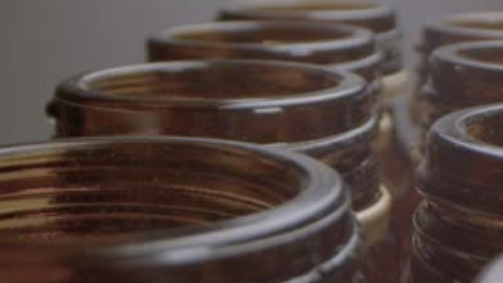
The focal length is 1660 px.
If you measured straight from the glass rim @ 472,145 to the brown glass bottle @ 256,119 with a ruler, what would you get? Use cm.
3.0 cm
